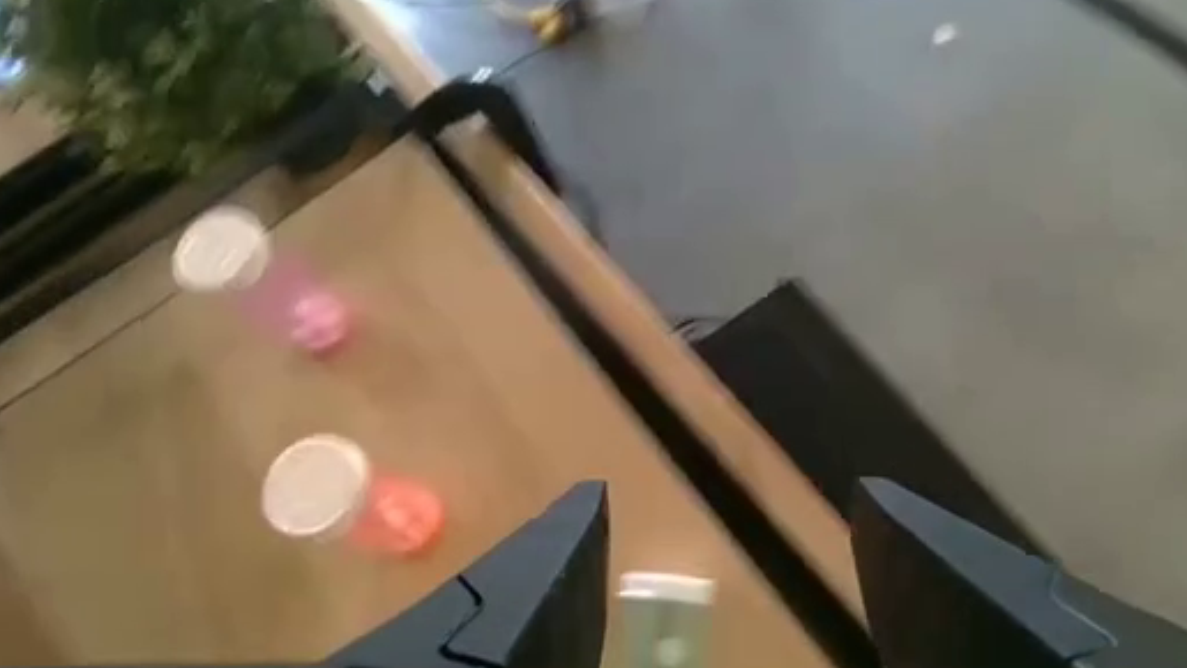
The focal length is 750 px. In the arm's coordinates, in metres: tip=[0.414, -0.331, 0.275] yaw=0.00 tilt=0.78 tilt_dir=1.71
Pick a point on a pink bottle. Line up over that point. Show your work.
Pink bottle: at (229, 261)
Spot straight below the gripper: (768, 614)
Offset right in the picture ≈ -0.154 m
Offset up in the picture ≈ 0.096 m
Picture right, in the arm's axes = (cos(yaw), sin(yaw)) = (cos(0.00), sin(0.00)) = (1.000, 0.000)
Picture up, in the arm's axes = (-sin(yaw), cos(yaw)) = (0.000, 1.000)
Move = offset right × picture right + offset up × picture up = -0.154 × (1.000, 0.000) + 0.096 × (0.000, 1.000) = (-0.154, 0.096) m
Target = tip + move = (0.414, -0.331) + (-0.154, 0.096) = (0.260, -0.235) m
Distance to move = √((-0.154)² + 0.096²) = 0.181 m
Lined up before the move (within 0.02 m)? 0.181 ≥ 0.02, so no
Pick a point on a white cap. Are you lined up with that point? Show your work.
White cap: at (316, 484)
Spot straight below the gripper: (768, 614)
Offset right in the picture ≈ -0.114 m
Offset up in the picture ≈ 0.027 m
Picture right, in the arm's axes = (cos(yaw), sin(yaw)) = (cos(0.00), sin(0.00)) = (1.000, 0.000)
Picture up, in the arm's axes = (-sin(yaw), cos(yaw)) = (0.000, 1.000)
Move = offset right × picture right + offset up × picture up = -0.114 × (1.000, 0.000) + 0.027 × (0.000, 1.000) = (-0.114, 0.027) m
Target = tip + move = (0.414, -0.331) + (-0.114, 0.027) = (0.300, -0.304) m
Distance to move = √((-0.114)² + 0.027²) = 0.117 m
Lined up (within 0.02 m)? 0.117 ≥ 0.02, so no
